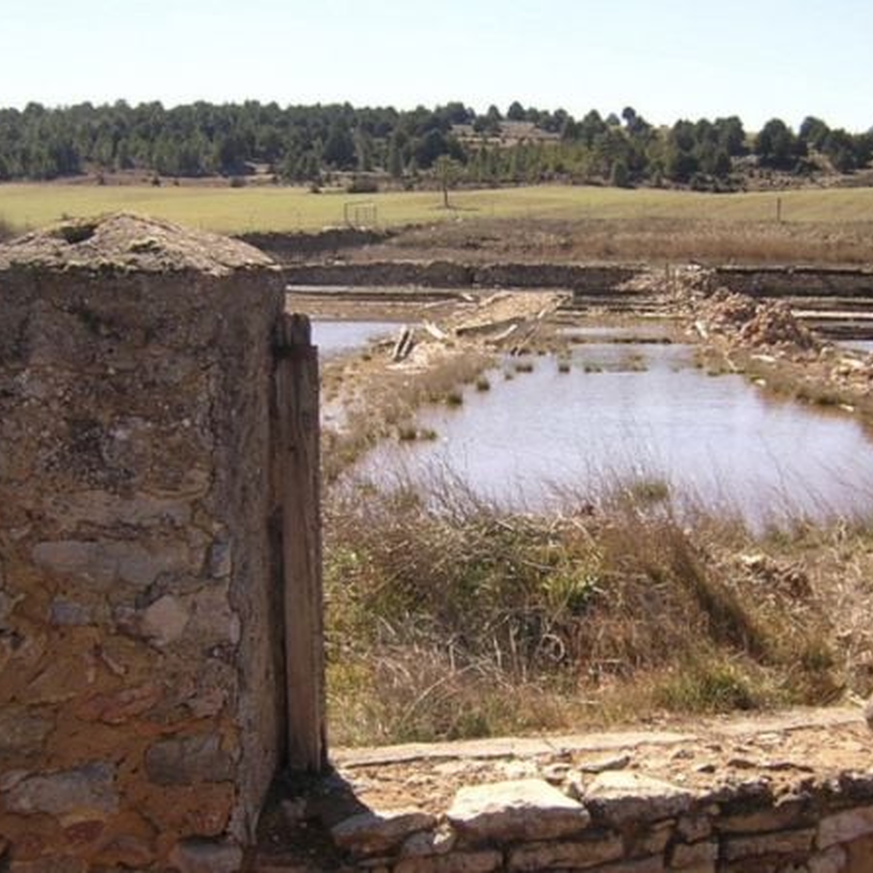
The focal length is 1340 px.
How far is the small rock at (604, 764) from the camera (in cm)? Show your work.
Edge pixels: (579, 769), (631, 756)
Real size ≈ 18.1 cm
Size in pixels = √((631 - 579)² + (769 - 756)²) = 54 px
Depth = focal length × real size / size in pixels = 1340 × 18.1 / 54 = 449.1 cm
